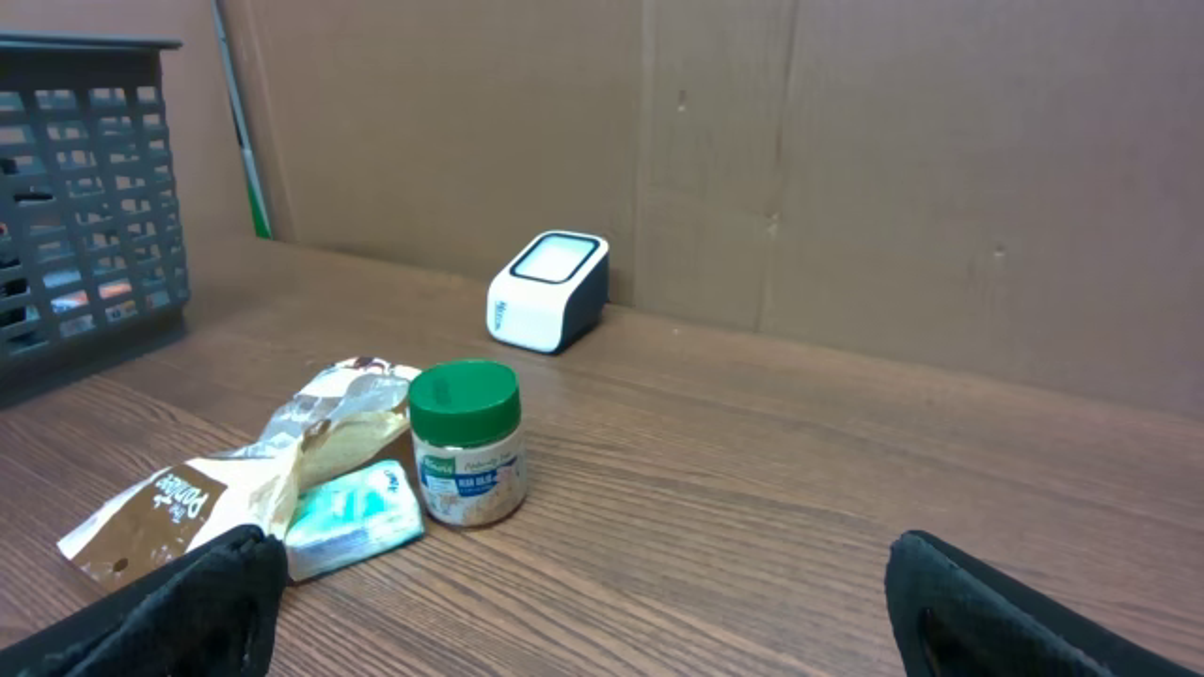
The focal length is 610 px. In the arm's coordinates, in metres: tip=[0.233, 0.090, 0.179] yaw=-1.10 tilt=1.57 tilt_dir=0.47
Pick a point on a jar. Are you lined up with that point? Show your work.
Jar: pixel (465, 410)
Spot straight below the gripper: below the image
Error right in the image ≈ -0.074 m
Error up in the image ≈ 0.221 m
Image right, in the arm's axes = (cos(yaw), sin(yaw)) = (cos(-1.10), sin(-1.10)) = (0.454, -0.891)
Image up, in the arm's axes = (-sin(yaw), cos(yaw)) = (0.891, 0.454)
Move = error right × image right + error up × image up = -0.074 × (0.454, -0.891) + 0.221 × (0.891, 0.454) = (0.163, 0.166) m
Target = tip + move = (0.233, 0.090) + (0.163, 0.166) = (0.396, 0.256) m
Length of the move = √(0.163² + 0.166²) = 0.233 m
Lined up (within 0.02 m)? 0.233 ≥ 0.02, so no
